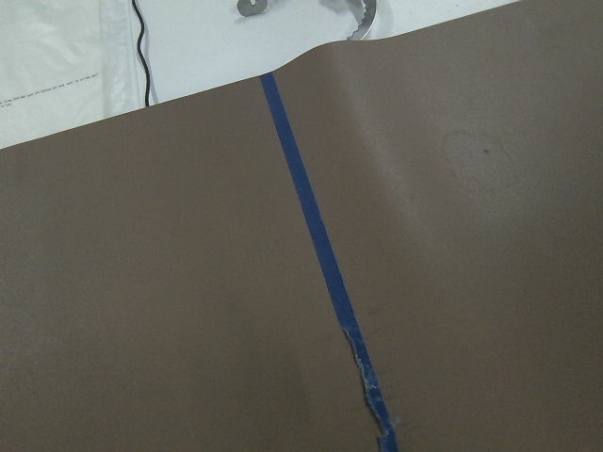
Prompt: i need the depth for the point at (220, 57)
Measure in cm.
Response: 48.4cm

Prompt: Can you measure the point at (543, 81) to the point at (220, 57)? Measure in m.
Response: 0.325m

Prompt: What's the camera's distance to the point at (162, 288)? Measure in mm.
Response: 270mm

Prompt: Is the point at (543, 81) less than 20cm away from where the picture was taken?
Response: No

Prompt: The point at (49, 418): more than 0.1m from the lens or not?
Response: Yes

